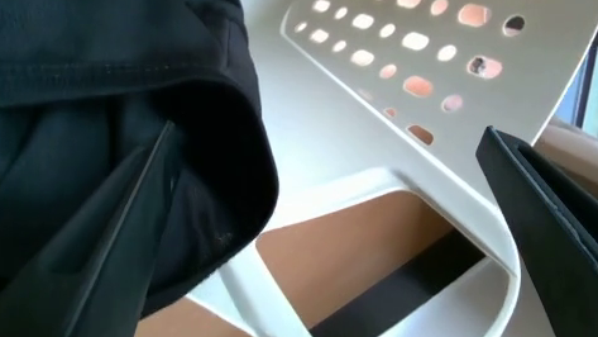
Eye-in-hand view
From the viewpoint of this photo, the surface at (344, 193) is 24.6 cm away.
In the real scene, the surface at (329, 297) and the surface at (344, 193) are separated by 58.0 cm, point to point.
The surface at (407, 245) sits 82.9 cm from the camera.
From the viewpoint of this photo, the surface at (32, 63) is 11.3 cm away.
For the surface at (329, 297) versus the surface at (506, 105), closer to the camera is the surface at (506, 105).
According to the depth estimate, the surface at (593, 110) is 74.8 cm from the camera.
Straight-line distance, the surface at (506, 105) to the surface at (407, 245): 60.2 cm.
